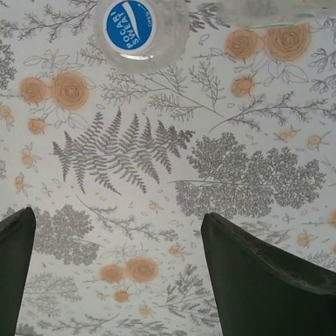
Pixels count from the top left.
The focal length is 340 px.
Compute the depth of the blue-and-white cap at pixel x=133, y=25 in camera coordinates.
17.8 cm
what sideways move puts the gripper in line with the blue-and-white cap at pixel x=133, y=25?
Right: 0.7 cm
